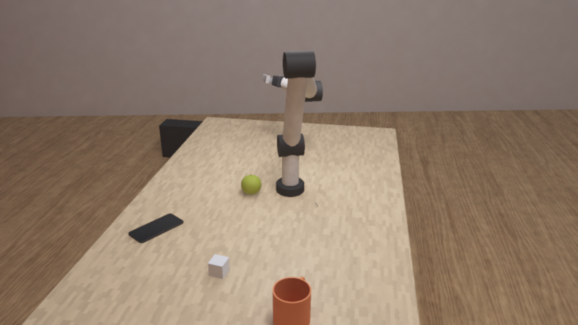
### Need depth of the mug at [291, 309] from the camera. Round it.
roughly 1.1 m

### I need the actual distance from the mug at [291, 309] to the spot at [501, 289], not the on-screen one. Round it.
roughly 1.5 m

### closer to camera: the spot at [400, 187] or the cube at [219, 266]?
the cube at [219, 266]

